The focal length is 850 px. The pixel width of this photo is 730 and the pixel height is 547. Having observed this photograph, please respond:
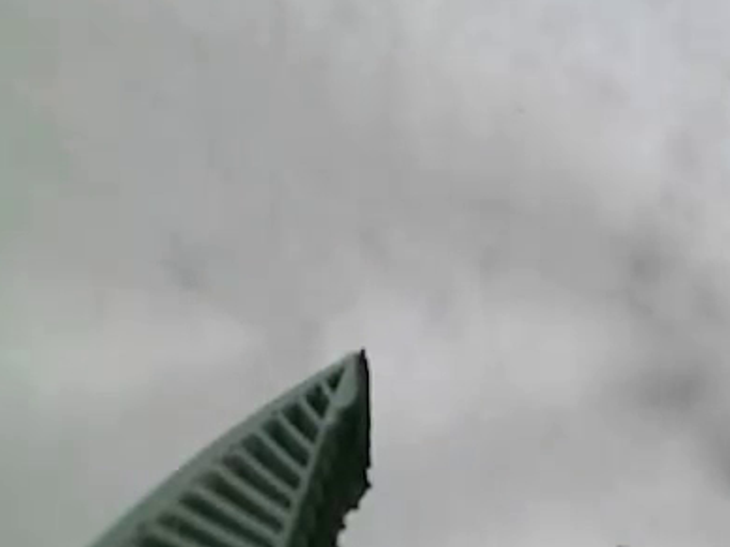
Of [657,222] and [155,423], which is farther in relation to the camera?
[155,423]

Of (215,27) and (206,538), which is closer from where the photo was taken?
(206,538)

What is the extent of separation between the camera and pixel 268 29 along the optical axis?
0.118m

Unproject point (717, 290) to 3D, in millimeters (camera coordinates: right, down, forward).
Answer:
(54, 3, 127)

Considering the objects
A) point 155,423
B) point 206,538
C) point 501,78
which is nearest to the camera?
point 206,538

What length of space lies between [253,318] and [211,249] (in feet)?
0.043

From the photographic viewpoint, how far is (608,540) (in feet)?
0.478

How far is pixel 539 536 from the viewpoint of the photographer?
147mm

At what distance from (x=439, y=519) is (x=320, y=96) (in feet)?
0.245

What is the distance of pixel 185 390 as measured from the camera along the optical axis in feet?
0.466

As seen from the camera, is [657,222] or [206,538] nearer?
[206,538]

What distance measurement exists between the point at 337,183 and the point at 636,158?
44mm

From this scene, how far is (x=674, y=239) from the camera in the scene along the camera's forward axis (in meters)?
0.124

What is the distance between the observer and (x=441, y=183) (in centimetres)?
12.4

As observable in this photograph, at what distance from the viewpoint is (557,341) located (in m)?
0.132

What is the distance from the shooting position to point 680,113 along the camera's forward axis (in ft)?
0.384

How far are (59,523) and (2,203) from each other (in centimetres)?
5.8

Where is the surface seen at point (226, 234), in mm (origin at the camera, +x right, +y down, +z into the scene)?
(-21, -6, 131)

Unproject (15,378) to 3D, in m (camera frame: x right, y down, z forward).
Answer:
(-0.057, 0.017, 0.144)

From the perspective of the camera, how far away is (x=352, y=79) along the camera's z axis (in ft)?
0.393

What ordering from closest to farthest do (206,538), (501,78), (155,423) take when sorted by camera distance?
(206,538) < (501,78) < (155,423)

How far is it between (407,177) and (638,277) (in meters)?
0.038
